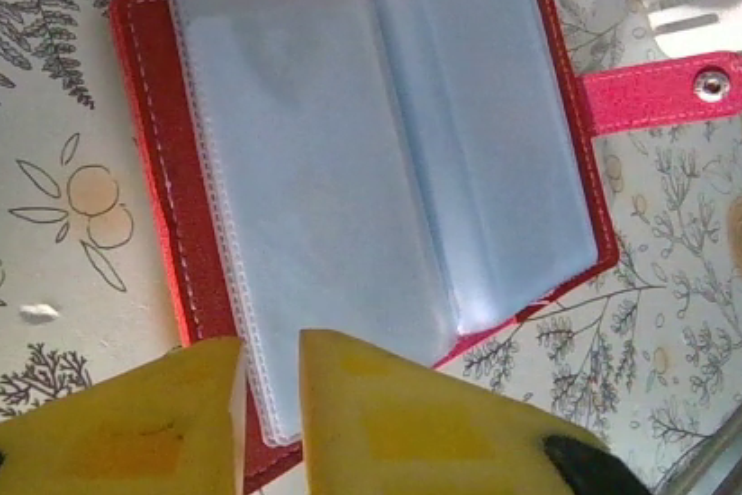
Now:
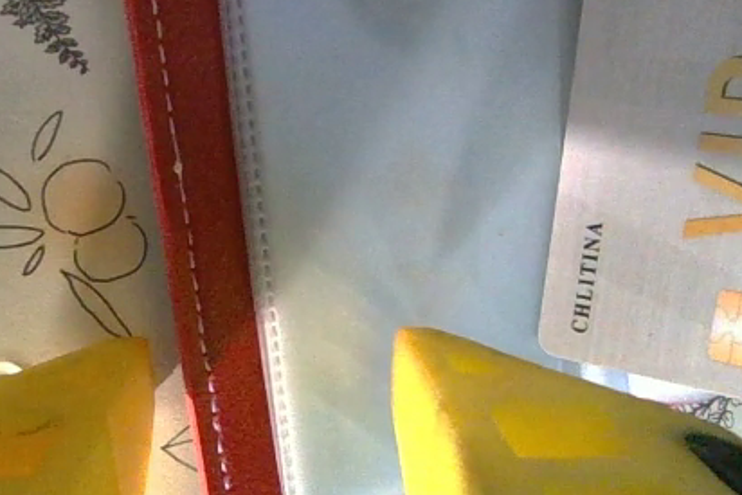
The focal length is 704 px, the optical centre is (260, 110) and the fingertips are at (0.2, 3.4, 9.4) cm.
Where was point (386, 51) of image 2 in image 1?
[283, 109]
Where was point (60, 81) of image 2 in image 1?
[78, 114]
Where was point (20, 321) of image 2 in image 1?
[54, 275]
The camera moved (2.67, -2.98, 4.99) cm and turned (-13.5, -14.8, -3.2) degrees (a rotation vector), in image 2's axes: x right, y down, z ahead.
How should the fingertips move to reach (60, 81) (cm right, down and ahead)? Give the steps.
Same point in image 1: (78, 114)
Lens distortion: small
Without the rotation = (78, 114) rotated by (13.5, 14.8, 3.2) degrees = (267, -58)
Parallax in x = 267 - 60 = 207 px
Pixels from centre = 267 - 260 = 7 px
Depth = (focal length × move right - pixels from centre × move ahead) / parallax = (704 × 2.67 - 7 × 4.99) / 207 = (1879.68 - 34.93) / 207 = 1844.75 / 207 = 8.9 cm
Right of the camera = (x - centre x) × depth / focal length = (60 - 260) × 8.9 / 704 = -2.5 cm
Down from the camera = (y - centre y) × depth / focal length = (81 - 110) × 8.9 / 704 = -0.4 cm
Offset = (right, down, depth) - fingertips = (-2.5, -0.4, 8.9) - (0.2, 3.4, 9.4) = (-2.7, -3.8, -0.5) cm
Between the fingers? no
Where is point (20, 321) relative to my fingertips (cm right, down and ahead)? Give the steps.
Same point in image 1: (54, 275)
Lens distortion: small
Without the rotation = (54, 275) rotated by (13.5, 14.8, 3.2) degrees = (241, 96)
Parallax in y = 96 - 321 = -225 px
Pixels from centre = 96 - 110 = -14 px
Depth = (focal length × move down - pixels from centre × move ahead) / parallax = (704 × (-2.98) - (-14) × 4.99) / (-225) = (-2097.92 - (-69.86)) / (-225) = -2028.06 / (-225) = 9.0 cm
Right of the camera = (x - centre x) × depth / focal length = (20 - 260) × 9.0 / 704 = -3.1 cm
Down from the camera = (y - centre y) × depth / focal length = (321 - 110) × 9.0 / 704 = 2.7 cm
Offset = (right, down, depth) - fingertips = (-3.1, 2.7, 9.0) - (0.2, 3.4, 9.4) = (-3.3, -0.7, -0.4) cm
Between the fingers? maybe
